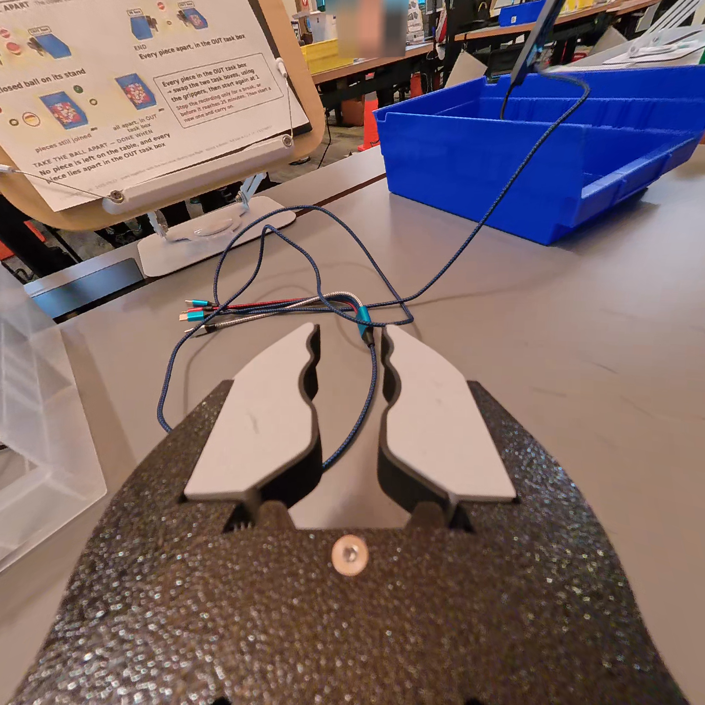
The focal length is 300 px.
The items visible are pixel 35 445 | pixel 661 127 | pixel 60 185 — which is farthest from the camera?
pixel 661 127

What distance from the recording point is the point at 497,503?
6.1 cm

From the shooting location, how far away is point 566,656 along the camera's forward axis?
3.9 centimetres

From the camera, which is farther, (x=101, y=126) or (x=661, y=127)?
(x=661, y=127)

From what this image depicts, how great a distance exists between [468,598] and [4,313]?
0.33 meters

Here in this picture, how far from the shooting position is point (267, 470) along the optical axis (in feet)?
0.22

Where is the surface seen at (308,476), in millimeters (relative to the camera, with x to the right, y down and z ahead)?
(-11, 30, 72)

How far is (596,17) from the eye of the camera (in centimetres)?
247.9

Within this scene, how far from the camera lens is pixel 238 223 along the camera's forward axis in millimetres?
455

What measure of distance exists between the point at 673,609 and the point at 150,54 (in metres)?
0.54

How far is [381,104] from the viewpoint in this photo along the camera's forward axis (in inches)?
81.75

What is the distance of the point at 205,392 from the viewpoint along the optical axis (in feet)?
0.78

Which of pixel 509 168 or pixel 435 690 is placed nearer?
pixel 435 690

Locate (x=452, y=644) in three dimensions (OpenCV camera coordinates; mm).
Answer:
(14, 40, 40)

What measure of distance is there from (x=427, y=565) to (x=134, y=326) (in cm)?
37.1

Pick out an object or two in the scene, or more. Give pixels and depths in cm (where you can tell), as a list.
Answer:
- blue braided multi-head USB cable (267,309)
- grey tabletop (534,362): 20.8 cm
- blue plastic bin (534,164)
- white stand (213,228): 44.4 cm

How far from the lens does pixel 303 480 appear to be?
2.80 inches

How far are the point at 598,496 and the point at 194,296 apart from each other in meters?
0.39
